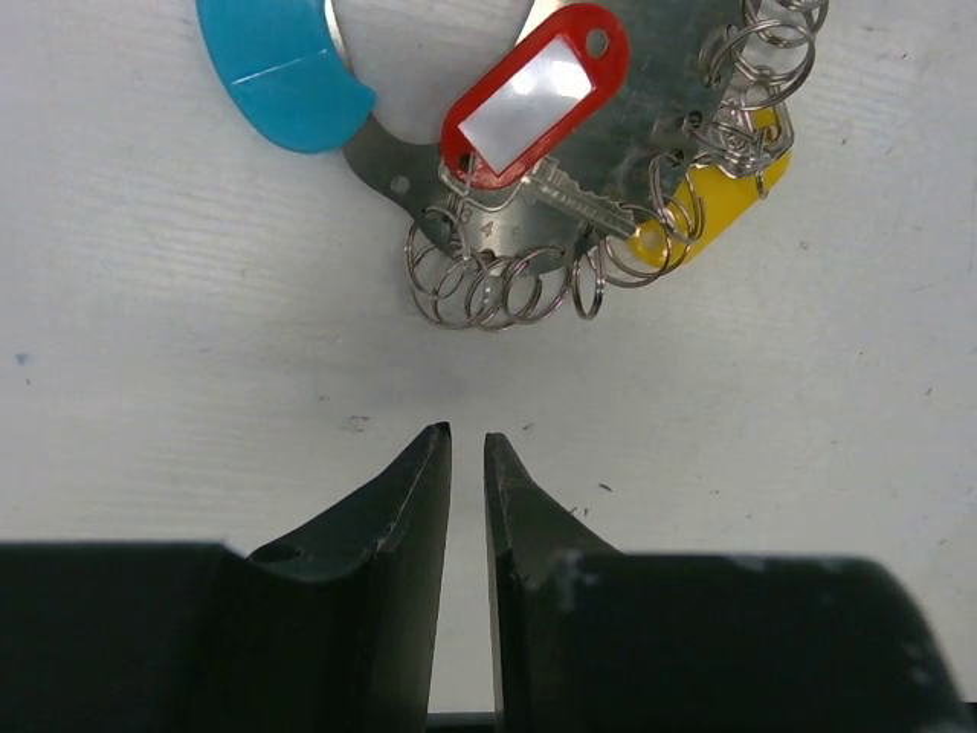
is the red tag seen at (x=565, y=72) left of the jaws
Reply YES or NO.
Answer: NO.
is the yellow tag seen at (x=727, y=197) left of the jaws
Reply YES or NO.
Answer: NO.
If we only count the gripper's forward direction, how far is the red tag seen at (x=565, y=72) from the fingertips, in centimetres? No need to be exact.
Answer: I'd say 5 centimetres.
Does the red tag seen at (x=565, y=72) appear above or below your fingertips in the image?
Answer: The red tag seen at (x=565, y=72) appears above the fingertips in the image.
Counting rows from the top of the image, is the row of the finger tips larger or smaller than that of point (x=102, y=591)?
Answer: The row number is smaller for the finger tips.
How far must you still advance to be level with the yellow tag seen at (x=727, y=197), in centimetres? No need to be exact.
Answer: Looks like 5 centimetres.
